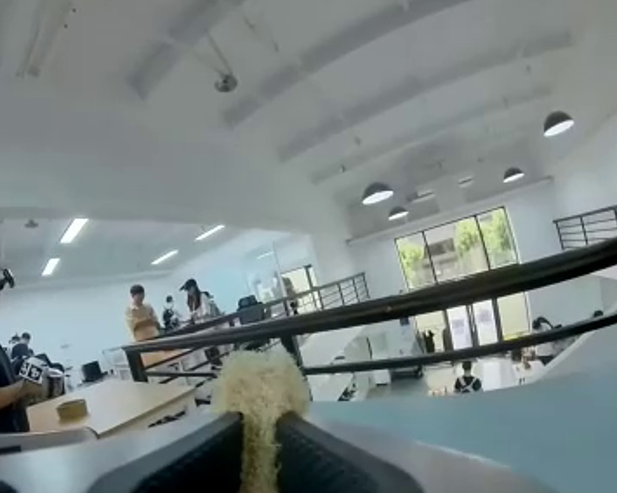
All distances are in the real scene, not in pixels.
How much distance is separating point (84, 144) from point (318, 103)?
3.218m

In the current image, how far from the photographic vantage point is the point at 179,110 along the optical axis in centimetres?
291.1

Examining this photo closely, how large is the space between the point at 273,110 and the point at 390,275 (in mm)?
4901

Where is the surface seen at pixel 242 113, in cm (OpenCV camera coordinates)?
(-87.1, -189.9, 345.8)

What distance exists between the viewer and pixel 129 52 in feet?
6.107

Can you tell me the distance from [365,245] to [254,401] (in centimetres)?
705.8

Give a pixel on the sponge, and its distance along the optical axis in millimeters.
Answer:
[259, 429], 88 millimeters

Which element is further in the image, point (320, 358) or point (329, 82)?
point (320, 358)

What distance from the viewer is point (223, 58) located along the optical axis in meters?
2.061

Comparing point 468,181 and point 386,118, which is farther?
point 468,181

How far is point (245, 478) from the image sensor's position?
81mm

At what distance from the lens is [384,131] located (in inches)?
189.99

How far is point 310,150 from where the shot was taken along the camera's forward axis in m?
4.802

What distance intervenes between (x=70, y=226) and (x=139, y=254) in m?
2.733

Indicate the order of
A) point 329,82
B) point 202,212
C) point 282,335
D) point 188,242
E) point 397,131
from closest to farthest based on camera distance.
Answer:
point 282,335 < point 202,212 < point 329,82 < point 397,131 < point 188,242

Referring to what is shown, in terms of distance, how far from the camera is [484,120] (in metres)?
4.657

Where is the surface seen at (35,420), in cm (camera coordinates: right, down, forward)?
(-137.9, 87.5, 70.1)

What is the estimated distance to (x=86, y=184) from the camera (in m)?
1.664
